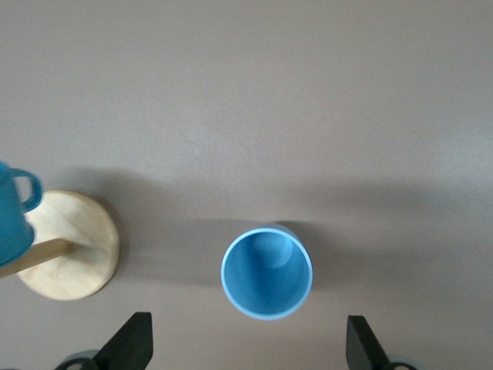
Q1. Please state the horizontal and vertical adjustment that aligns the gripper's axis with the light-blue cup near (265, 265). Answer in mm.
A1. Right 3 mm, then down 22 mm.

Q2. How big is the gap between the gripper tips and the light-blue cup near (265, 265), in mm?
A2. ~220 mm.

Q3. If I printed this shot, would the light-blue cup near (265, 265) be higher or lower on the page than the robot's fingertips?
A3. Higher.

